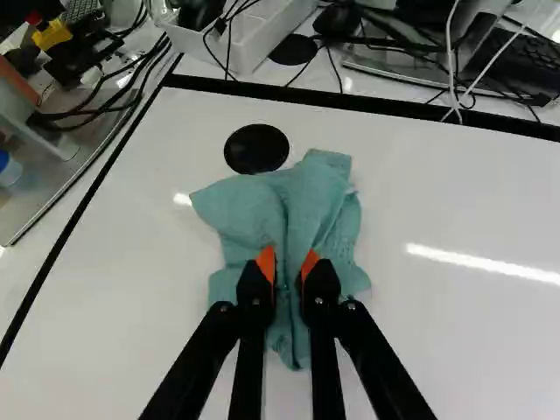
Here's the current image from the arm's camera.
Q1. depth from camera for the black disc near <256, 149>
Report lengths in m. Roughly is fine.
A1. 0.28 m

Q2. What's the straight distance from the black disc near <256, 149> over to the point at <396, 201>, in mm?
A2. 189 mm

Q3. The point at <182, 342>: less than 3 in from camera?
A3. No

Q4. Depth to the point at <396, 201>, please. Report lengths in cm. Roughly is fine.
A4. 25 cm

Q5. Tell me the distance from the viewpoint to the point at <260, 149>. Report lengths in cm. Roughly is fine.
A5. 28 cm

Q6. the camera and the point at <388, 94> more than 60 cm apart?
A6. No

